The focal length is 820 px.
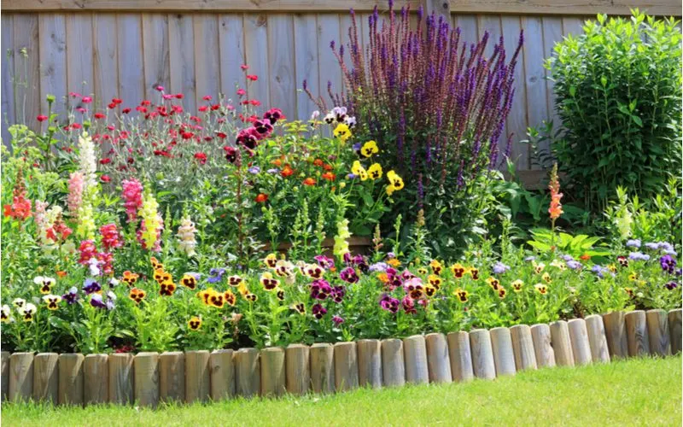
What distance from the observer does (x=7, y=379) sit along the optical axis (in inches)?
119

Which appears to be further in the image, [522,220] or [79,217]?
[522,220]

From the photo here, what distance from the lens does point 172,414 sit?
9.21 ft

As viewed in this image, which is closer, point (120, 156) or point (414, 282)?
point (414, 282)

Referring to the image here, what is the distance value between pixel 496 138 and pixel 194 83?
89.9 inches

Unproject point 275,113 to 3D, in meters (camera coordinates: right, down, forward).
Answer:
(-0.33, -0.50, 4.08)

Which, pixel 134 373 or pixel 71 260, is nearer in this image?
pixel 134 373

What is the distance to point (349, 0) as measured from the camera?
231 inches

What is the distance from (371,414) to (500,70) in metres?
2.67

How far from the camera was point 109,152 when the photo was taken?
527 cm

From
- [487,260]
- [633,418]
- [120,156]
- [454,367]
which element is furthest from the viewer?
[120,156]

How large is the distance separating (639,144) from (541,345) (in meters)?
2.48

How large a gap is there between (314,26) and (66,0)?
1.73m

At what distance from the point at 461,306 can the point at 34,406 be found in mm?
1696

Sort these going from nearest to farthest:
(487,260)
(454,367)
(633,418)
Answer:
(633,418)
(454,367)
(487,260)

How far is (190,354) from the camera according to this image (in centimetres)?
302

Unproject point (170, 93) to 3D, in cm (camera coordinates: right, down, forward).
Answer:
(-120, -84, 571)

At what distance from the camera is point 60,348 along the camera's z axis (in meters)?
3.27

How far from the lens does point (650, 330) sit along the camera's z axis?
12.0 ft

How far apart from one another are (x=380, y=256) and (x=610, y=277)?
108cm

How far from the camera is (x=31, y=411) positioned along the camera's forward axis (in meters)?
2.86

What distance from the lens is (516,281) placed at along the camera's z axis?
3547 millimetres

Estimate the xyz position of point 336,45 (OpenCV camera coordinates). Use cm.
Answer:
(-3, -122, 592)
